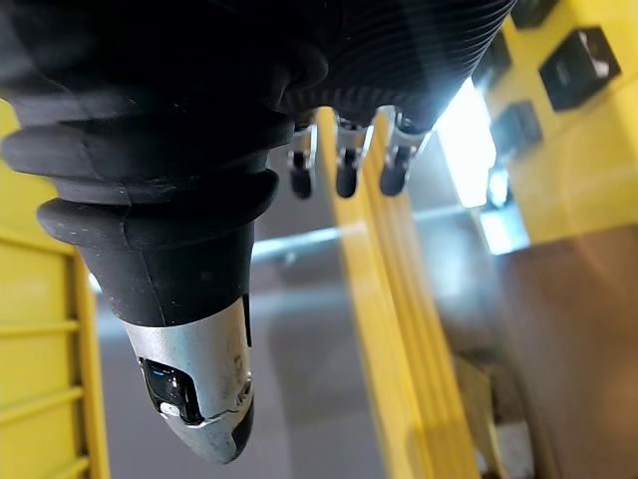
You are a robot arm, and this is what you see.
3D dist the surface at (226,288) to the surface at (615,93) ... 70.6 centimeters
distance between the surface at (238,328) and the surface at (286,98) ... 6.7 centimeters
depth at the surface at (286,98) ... 9.0 centimeters
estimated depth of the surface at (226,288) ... 6.9 centimeters
